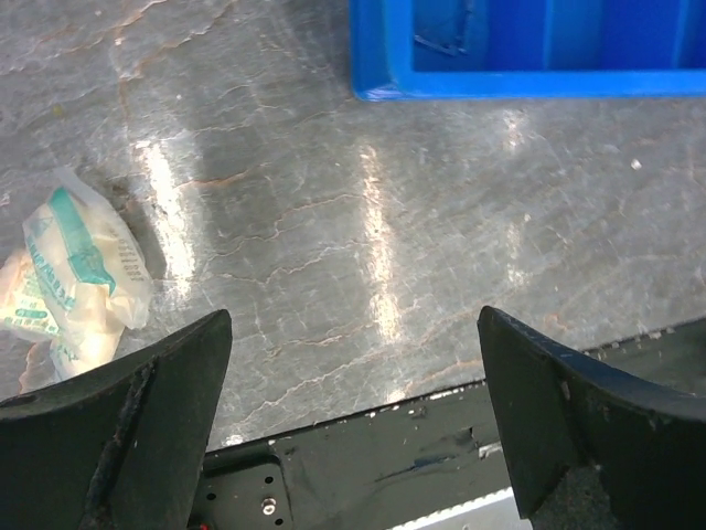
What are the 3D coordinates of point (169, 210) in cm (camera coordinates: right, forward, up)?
(-10.9, 24.8, 3.2)

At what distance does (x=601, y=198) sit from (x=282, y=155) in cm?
23.9

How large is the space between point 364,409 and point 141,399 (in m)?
0.251

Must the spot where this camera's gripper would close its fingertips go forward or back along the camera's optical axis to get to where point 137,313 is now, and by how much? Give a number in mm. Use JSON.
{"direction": "forward", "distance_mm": 74}

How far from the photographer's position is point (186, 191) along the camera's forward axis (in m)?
0.247

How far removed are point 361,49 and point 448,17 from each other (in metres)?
0.059

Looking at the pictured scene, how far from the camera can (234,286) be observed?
0.886 ft

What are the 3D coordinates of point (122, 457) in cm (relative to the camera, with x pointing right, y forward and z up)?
(-4.5, 8.1, -3.6)

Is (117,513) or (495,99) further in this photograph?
(495,99)

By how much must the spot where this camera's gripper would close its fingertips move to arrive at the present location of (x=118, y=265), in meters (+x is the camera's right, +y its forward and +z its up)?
(-0.118, 0.064, 0.019)

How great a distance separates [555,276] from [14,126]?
1.166 feet

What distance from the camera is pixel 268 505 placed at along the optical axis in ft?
1.027

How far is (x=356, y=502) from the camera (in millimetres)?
340

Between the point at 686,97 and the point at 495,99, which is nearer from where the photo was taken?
the point at 495,99

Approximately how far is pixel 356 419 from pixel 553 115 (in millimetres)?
257

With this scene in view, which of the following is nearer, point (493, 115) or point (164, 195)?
point (164, 195)

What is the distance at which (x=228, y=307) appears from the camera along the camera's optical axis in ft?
0.896

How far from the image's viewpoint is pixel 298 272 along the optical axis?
0.914 ft

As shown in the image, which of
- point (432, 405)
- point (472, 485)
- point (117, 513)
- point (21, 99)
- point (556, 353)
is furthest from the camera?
point (472, 485)

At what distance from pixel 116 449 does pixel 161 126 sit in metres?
0.201

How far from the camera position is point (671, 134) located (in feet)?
1.065

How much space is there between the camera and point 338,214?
275 millimetres

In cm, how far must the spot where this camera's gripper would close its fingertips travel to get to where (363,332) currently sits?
15.7

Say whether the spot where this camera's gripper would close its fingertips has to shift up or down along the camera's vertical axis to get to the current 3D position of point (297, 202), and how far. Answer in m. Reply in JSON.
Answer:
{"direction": "up", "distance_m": 0.058}

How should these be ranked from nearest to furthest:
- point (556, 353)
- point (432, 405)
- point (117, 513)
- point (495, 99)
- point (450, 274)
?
point (117, 513), point (556, 353), point (495, 99), point (450, 274), point (432, 405)

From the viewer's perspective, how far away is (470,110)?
278 millimetres

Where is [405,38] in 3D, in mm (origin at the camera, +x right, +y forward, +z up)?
(19, 175, 93)
